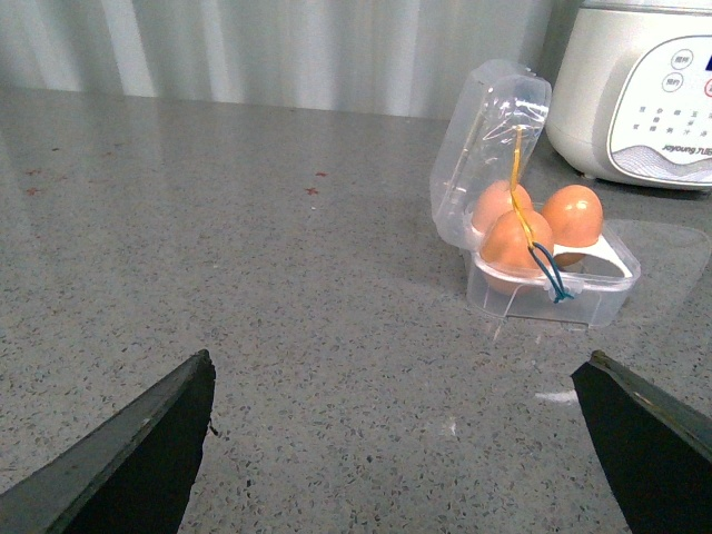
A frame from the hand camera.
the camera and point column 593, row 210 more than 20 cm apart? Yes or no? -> yes
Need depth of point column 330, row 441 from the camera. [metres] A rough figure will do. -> 0.20 m
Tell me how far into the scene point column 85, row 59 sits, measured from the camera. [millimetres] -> 731 mm
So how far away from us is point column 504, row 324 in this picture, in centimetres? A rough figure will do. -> 27 cm
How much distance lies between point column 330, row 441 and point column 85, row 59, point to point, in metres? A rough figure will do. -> 0.81 m
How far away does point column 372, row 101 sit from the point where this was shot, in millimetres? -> 724 mm
